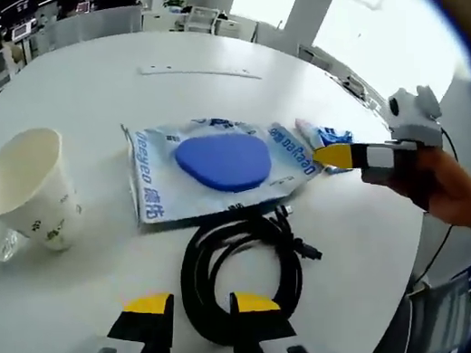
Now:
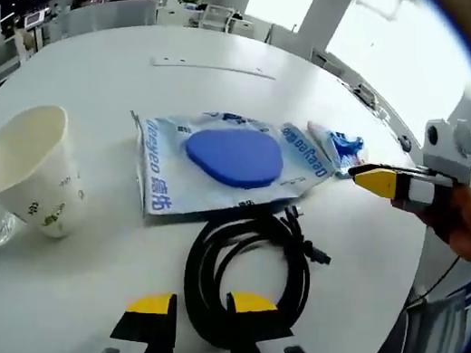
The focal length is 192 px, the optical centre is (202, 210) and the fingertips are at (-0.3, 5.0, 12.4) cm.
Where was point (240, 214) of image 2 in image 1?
[231, 217]
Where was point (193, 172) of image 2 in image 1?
[183, 180]
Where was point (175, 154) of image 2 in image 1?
[165, 163]
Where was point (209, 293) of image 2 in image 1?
[204, 294]
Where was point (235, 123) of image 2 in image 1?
[223, 128]
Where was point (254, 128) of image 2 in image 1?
[242, 131]
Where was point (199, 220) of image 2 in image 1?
[191, 226]
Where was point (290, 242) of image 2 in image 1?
[281, 240]
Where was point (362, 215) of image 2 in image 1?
[354, 209]
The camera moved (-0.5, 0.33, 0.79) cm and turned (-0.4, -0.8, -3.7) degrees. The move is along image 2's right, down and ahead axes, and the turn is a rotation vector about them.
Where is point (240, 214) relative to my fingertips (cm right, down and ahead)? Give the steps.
Same point in image 1: (231, 217)
Lens distortion: small
With the camera's turn undone = (231, 217) rotated by (0.4, 0.8, 3.7) degrees = (233, 218)
Disparity in x = 233 - 240 = -7 px, too small to triangulate
Estimated depth ~ 15.4 cm
Right of the camera = (x - centre x) * depth / focal length = (240 - 202) * 15.4 / 192 = 3.0 cm
Down from the camera = (y - centre y) * depth / focal length = (214 - 210) * 15.4 / 192 = 0.3 cm
Offset = (right, down, depth) - fingertips = (3.0, 0.3, 15.4) - (-0.3, 5.0, 12.4) = (3.3, -4.7, 3.0) cm
Between the fingers? no
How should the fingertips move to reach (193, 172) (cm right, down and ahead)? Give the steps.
Same point in image 1: (183, 180)
Lens distortion: small
With the camera's turn undone = (183, 180) rotated by (0.4, 0.8, 3.7) degrees = (188, 178)
Disparity in y = 178 - 172 = 6 px, too small to triangulate
Estimated depth ~ 16.2 cm
Right of the camera = (x - centre x) * depth / focal length = (193 - 202) * 16.2 / 192 = -0.8 cm
Down from the camera = (y - centre y) * depth / focal length = (172 - 210) * 16.2 / 192 = -3.2 cm
Offset = (right, down, depth) - fingertips = (-0.8, -3.2, 16.2) - (-0.3, 5.0, 12.4) = (-0.5, -8.2, 3.8) cm
Between the fingers? no
